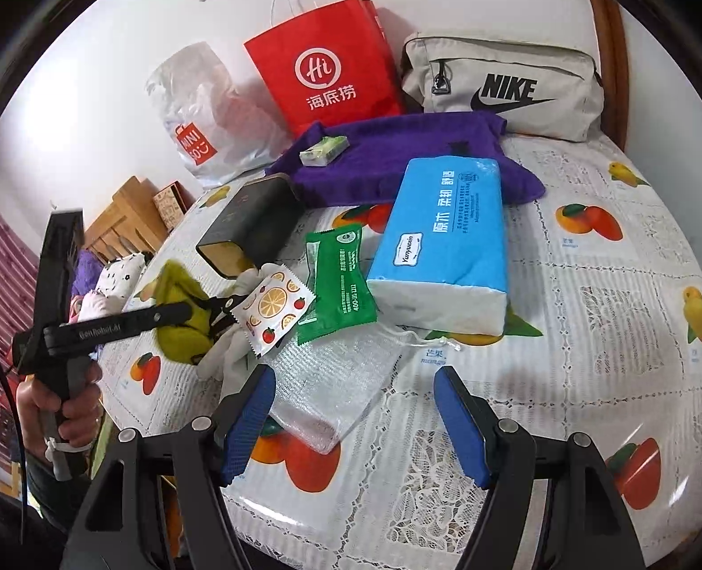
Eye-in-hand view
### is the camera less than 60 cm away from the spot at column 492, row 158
Yes.

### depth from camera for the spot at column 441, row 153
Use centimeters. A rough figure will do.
About 34 cm.

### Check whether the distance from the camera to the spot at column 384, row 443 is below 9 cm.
No.

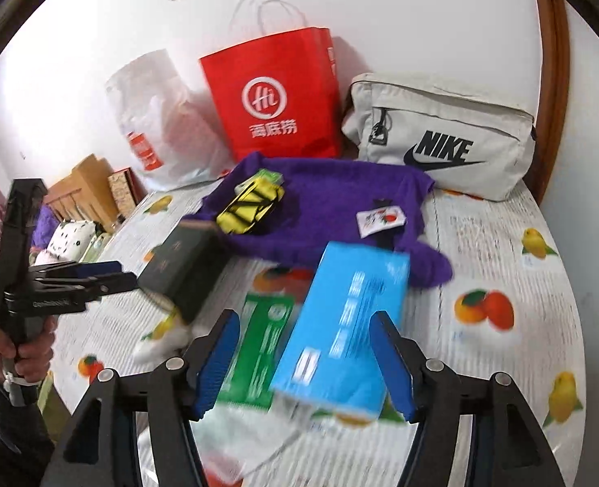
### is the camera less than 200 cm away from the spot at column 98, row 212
Yes.

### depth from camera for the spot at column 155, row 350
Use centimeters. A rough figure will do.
About 26 cm.

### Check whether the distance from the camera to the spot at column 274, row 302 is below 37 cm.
Yes.

